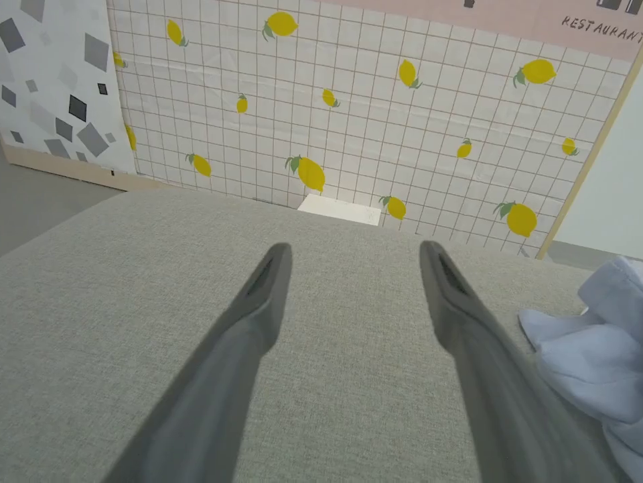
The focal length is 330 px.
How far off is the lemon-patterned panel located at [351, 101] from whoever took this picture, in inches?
Roughly 31.3 inches.
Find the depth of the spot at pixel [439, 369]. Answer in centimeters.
Roughly 23.1 centimeters.
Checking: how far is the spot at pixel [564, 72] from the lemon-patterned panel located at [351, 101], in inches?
Roughly 18.8 inches.
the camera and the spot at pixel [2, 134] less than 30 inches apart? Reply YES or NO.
NO.
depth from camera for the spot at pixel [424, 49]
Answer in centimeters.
Roughly 69.8 centimeters.
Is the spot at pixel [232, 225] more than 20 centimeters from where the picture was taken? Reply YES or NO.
YES.
